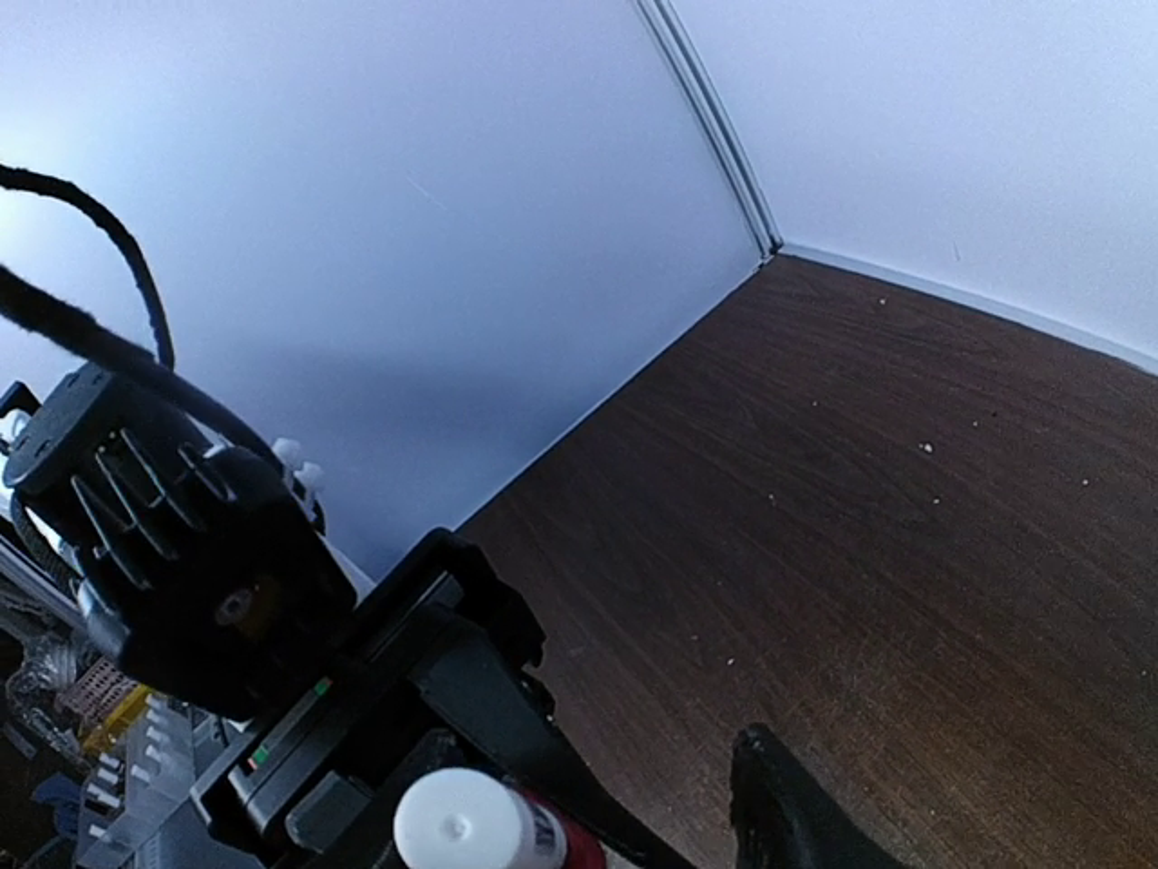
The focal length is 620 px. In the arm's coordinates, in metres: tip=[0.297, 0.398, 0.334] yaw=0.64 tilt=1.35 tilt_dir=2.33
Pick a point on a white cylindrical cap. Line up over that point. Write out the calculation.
White cylindrical cap: pixel (460, 819)
Spot straight below the gripper: below the picture
Gap right in the picture ≈ -0.002 m
Gap up in the picture ≈ -0.018 m (as if seen from straight overhead; perspective puts the point's pixel above the landing spot)
Picture right, in the arm's axes = (cos(yaw), sin(yaw)) = (cos(0.64), sin(0.64)) = (0.802, 0.597)
Picture up, in the arm's axes = (-sin(yaw), cos(yaw)) = (-0.597, 0.802)
Move = gap right * picture right + gap up * picture up = -0.002 * (0.802, 0.597) + (-0.018) * (-0.597, 0.802) = (0.009, -0.016) m
New position = tip + move = (0.297, 0.398) + (0.009, -0.016) = (0.306, 0.382) m
Length of the move = sqrt(0.009^2 + (-0.016)^2) = 0.018 m
Lined up before moving (within 0.02 m)? 0.018 < 0.02, so yes
